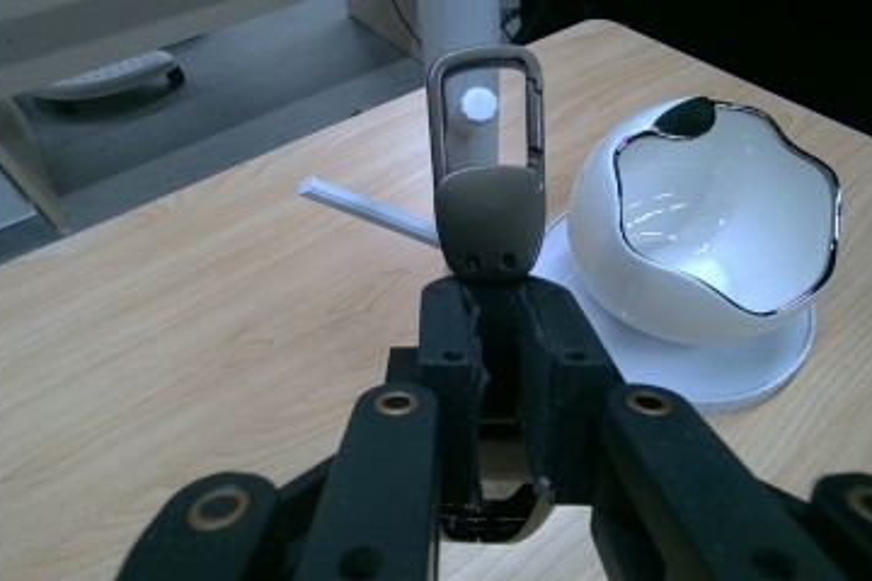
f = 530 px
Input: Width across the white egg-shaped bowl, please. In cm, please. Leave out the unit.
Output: 12.4
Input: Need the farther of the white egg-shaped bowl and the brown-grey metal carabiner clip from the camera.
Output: white egg-shaped bowl
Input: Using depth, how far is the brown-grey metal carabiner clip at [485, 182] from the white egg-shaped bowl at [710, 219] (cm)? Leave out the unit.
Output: 26.6
